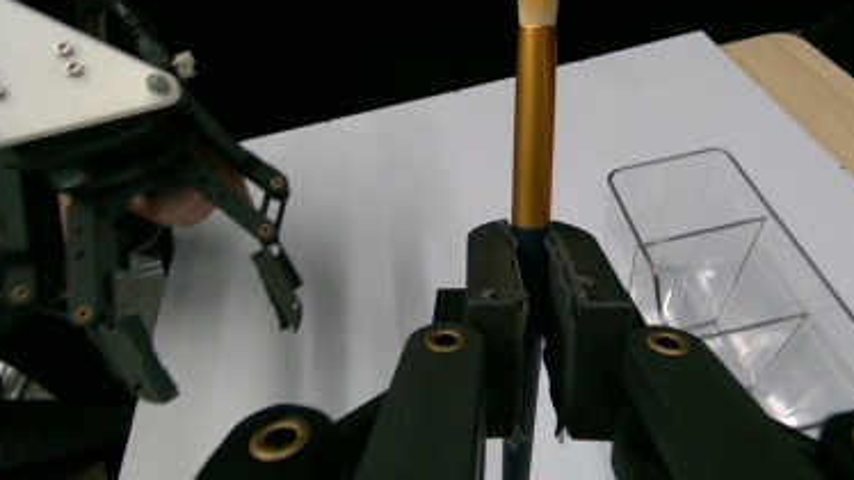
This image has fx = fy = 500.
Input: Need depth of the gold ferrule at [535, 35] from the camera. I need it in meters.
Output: about 0.085 meters
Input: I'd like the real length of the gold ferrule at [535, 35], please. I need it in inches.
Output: about 1.4 inches
